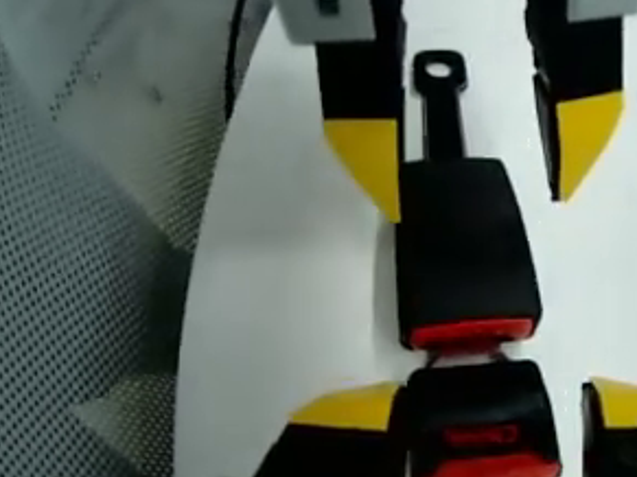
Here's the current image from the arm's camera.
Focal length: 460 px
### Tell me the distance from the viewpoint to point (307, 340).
Approximately 7.1 in

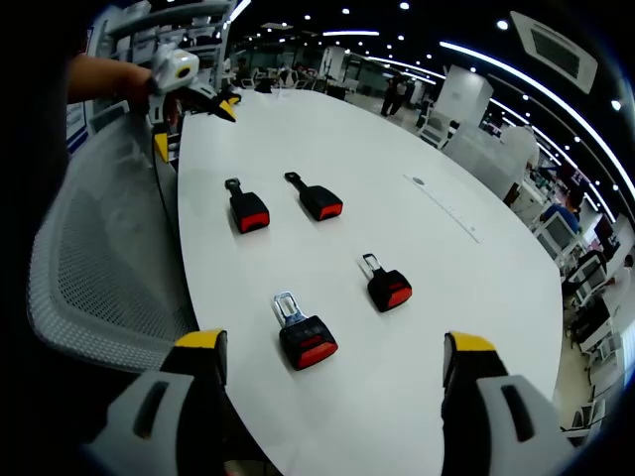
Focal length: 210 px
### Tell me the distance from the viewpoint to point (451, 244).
Approximately 15.4 in

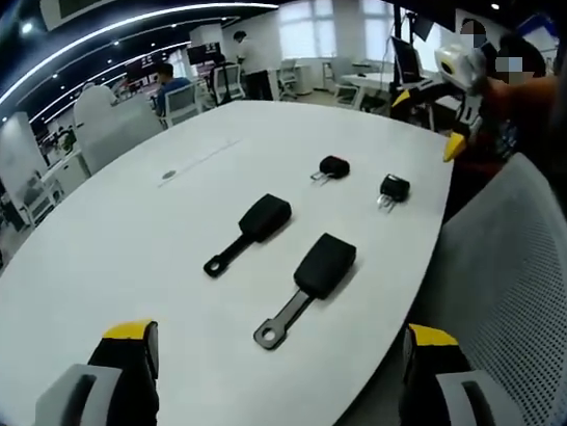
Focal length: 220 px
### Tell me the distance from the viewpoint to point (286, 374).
Approximately 6.9 in

